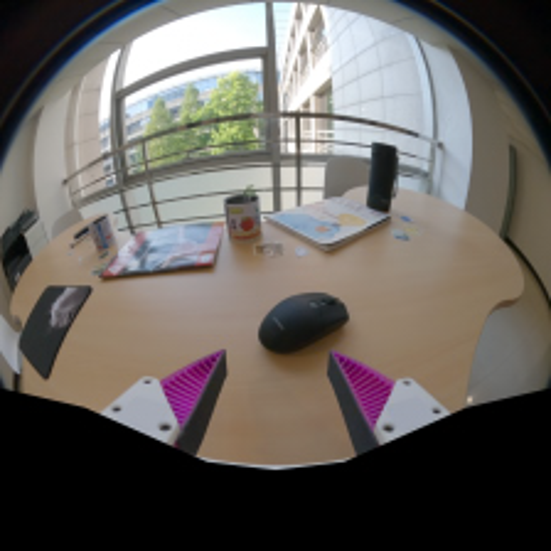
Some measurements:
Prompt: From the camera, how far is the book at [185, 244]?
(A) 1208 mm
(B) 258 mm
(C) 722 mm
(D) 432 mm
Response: D

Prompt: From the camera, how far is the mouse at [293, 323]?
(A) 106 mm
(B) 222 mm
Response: B

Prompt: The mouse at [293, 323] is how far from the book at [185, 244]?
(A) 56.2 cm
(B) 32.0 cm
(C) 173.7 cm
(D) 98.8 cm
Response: B

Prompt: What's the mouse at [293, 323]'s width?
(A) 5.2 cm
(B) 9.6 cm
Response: A

